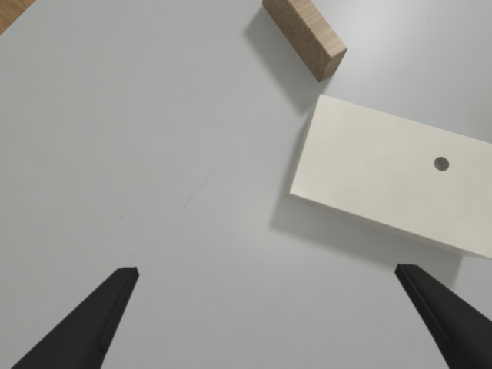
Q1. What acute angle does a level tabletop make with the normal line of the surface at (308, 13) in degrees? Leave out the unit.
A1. 90

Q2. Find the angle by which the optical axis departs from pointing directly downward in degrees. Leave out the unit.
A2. 10

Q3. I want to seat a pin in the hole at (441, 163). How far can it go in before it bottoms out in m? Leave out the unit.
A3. 0.009

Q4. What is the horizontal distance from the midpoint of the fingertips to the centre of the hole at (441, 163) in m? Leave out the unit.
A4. 0.135

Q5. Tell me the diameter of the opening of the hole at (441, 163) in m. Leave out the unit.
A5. 0.010

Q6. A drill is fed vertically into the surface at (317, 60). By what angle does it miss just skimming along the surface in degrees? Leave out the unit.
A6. 0

